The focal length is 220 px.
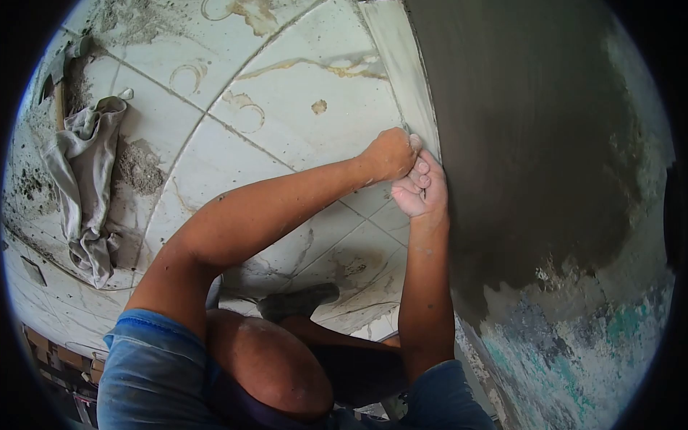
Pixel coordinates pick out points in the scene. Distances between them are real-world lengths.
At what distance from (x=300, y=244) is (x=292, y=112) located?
0.294 meters

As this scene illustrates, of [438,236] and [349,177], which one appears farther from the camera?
[438,236]

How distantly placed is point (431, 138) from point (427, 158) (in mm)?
30

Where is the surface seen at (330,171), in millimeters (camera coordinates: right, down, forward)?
(-15, -49, 243)

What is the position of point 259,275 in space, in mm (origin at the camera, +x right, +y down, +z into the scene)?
(-209, 148, 508)

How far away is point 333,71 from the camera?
0.788 ft

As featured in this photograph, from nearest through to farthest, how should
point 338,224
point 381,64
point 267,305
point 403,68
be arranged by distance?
point 403,68
point 381,64
point 338,224
point 267,305

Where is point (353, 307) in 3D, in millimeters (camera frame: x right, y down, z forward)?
(51, 474, 1075)

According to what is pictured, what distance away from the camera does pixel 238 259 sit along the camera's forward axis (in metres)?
0.218

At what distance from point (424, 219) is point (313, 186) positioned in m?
0.164

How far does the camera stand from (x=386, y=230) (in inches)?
23.58

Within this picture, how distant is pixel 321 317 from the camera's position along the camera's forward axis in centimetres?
99.3

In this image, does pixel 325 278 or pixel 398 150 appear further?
pixel 325 278

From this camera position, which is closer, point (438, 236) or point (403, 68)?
point (403, 68)

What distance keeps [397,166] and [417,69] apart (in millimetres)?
121

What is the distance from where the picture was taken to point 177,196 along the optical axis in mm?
266

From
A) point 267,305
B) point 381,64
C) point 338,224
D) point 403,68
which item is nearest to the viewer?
point 403,68

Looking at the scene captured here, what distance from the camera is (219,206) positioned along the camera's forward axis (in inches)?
7.68

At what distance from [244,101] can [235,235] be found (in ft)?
0.524

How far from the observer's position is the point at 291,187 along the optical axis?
22.8 centimetres

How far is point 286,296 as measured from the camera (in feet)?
2.122

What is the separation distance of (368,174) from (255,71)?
0.183 metres

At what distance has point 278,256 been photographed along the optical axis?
486 mm
